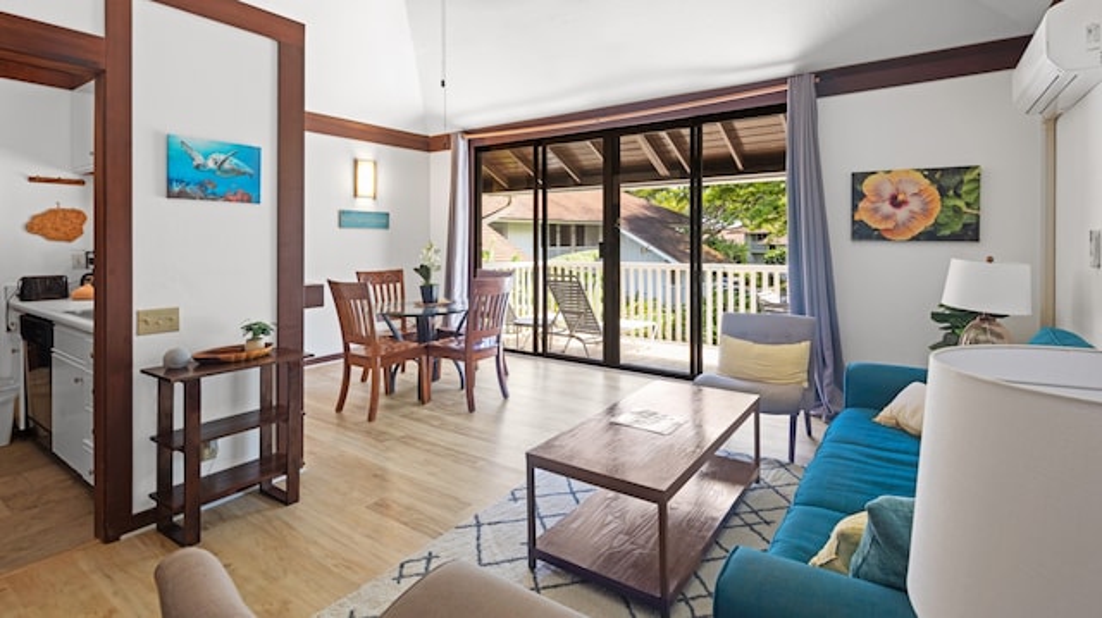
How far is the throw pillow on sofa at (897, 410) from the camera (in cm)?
275.6
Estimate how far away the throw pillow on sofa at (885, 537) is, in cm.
119.5
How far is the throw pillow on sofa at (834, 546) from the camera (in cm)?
140.9
